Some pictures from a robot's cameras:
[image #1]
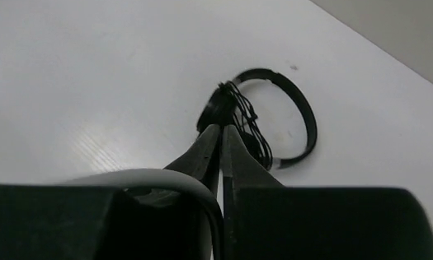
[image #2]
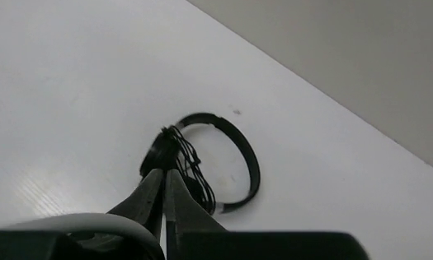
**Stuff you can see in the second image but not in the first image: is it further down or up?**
up

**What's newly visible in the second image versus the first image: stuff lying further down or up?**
up

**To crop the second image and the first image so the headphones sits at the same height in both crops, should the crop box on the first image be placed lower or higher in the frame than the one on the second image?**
higher

